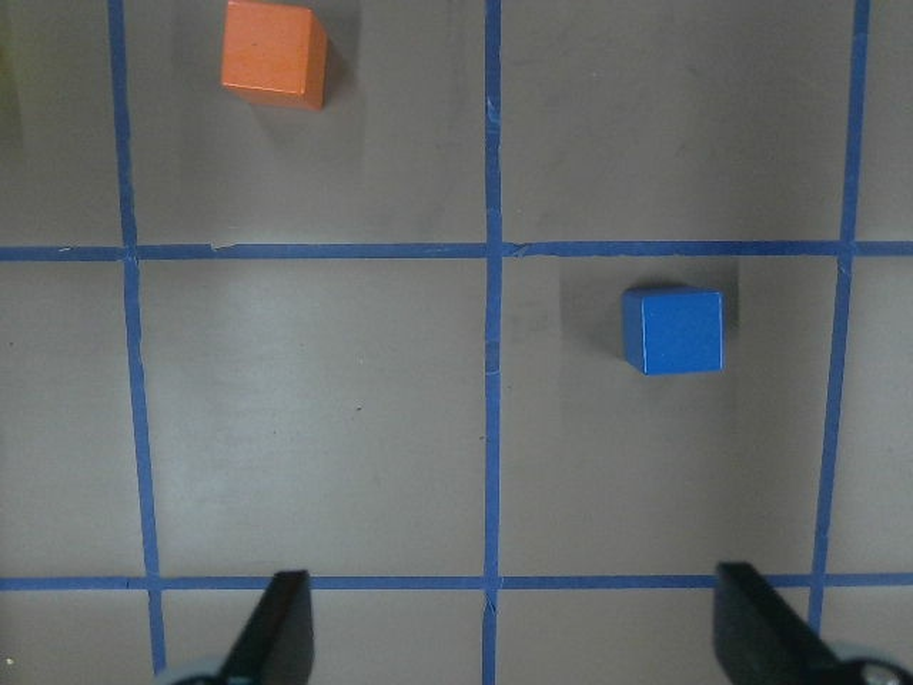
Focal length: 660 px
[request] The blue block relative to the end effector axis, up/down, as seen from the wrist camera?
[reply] Estimate: 4.6 cm up.
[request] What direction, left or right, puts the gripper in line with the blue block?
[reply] Right!
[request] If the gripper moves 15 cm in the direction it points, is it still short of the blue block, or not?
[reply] Yes
